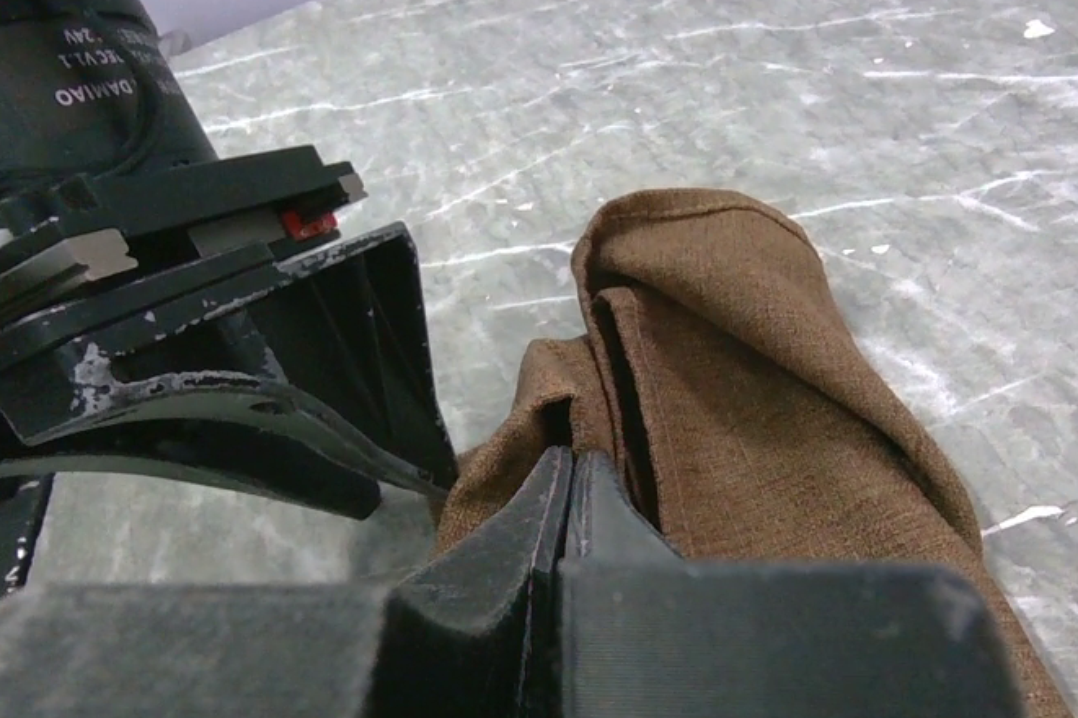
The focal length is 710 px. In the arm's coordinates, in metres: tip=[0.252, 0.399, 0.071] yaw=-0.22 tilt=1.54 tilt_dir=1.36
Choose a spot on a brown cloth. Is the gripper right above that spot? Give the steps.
Brown cloth: at (718, 384)
Going straight down, the gripper lands at: (642, 576)
Gap right in the image ≈ 0.028 m
Gap up in the image ≈ 0.043 m
Image right, in the arm's axes = (cos(yaw), sin(yaw)) = (cos(-0.22), sin(-0.22)) = (0.976, -0.218)
Image up, in the arm's axes = (-sin(yaw), cos(yaw)) = (0.218, 0.976)
Move = gap right * image right + gap up * image up = 0.028 * (0.976, -0.218) + 0.043 * (0.218, 0.976) = (0.037, 0.036) m
Target = tip + move = (0.252, 0.399) + (0.037, 0.036) = (0.289, 0.435) m
Distance to move = sqrt(0.037^2 + 0.036^2) = 0.052 m
Lined up (within 0.02 m)? 0.052 >= 0.02, so no
